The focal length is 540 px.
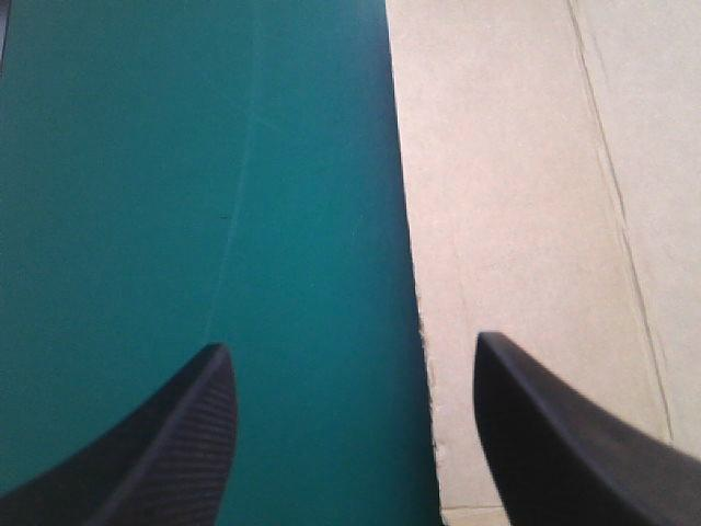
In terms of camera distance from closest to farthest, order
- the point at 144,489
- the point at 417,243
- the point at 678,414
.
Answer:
the point at 144,489
the point at 678,414
the point at 417,243

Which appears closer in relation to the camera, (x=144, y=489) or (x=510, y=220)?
(x=144, y=489)

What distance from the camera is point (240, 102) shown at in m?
0.334

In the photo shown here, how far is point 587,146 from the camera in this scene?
0.271m

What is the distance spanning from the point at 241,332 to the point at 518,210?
156 mm

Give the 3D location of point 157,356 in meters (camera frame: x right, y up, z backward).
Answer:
(-0.103, -0.066, -0.296)

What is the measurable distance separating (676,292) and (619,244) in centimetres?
3.0

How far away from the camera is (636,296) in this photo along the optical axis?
0.245 meters

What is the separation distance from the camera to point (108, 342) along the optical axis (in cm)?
30.6

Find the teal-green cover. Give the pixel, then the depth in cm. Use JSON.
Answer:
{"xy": [165, 164], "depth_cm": 33.3}

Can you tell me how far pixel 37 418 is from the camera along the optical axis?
30.3 centimetres

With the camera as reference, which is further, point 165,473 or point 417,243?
point 417,243

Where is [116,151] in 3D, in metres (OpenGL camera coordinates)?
(-0.146, 0.054, -0.346)

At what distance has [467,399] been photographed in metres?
0.245

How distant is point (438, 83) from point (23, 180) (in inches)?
10.77

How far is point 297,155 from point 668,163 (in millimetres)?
189

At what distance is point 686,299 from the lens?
240 mm

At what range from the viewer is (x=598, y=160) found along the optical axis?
268 millimetres
